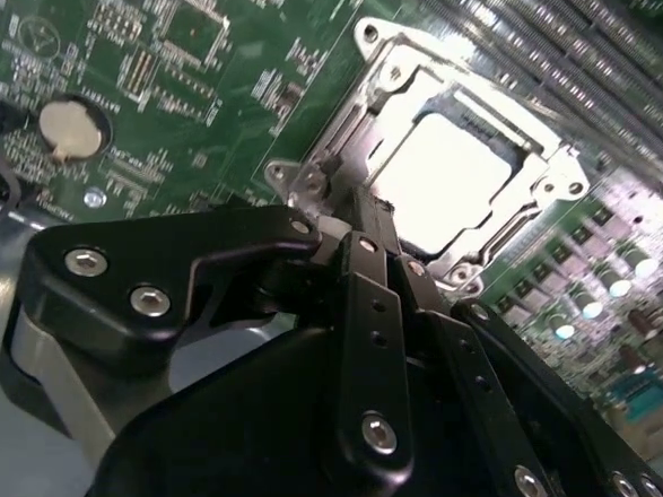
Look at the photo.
What's the distance from my viewpoint to the cpu at x=442, y=177?
about 15.6 centimetres
I want to know how far the cpu at x=442, y=177 is from the metal-framed socket at x=371, y=40.
about 5.2 centimetres
how far away is pixel x=532, y=180 from pixel x=393, y=118
about 5.6 centimetres
